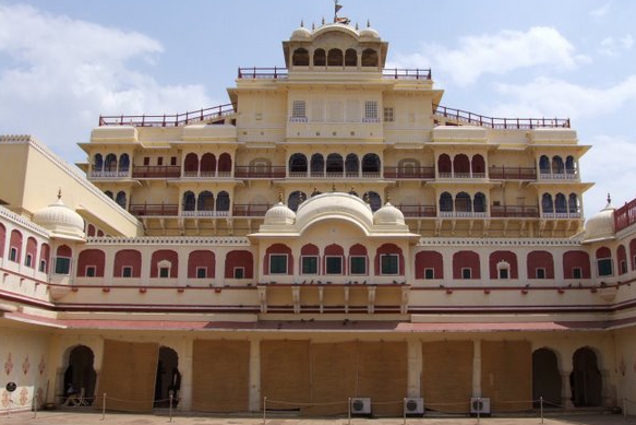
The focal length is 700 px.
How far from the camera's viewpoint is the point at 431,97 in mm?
50645

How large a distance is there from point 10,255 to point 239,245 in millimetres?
10512

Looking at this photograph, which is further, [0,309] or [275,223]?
[275,223]

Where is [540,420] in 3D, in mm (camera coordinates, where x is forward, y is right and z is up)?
(27941, 9013, -8393)

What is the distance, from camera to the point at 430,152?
1964 inches

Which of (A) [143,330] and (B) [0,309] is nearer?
(B) [0,309]

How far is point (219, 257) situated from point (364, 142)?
16890 mm

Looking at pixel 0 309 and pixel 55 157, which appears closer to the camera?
pixel 0 309

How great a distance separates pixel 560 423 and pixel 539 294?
8987 mm

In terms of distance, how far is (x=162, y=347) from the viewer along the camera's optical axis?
36.4 meters

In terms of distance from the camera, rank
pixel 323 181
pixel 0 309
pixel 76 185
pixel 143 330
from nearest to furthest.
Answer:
1. pixel 0 309
2. pixel 143 330
3. pixel 76 185
4. pixel 323 181

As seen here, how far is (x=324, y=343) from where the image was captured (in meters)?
31.7

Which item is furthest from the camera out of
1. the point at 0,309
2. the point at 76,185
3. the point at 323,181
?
the point at 323,181

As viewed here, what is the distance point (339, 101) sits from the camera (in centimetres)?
4956

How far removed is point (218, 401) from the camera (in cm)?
3155

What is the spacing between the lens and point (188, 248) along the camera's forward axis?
116 feet

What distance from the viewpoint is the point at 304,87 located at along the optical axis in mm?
49433

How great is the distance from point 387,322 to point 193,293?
971 centimetres

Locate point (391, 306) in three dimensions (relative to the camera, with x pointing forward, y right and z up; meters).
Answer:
(33.63, 3.55, -4.55)

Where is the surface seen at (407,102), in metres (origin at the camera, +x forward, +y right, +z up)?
(50.69, 6.54, 8.05)

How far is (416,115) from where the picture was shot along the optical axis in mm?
50482

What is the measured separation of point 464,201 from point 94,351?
89.2ft

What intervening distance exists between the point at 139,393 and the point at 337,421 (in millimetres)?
9273
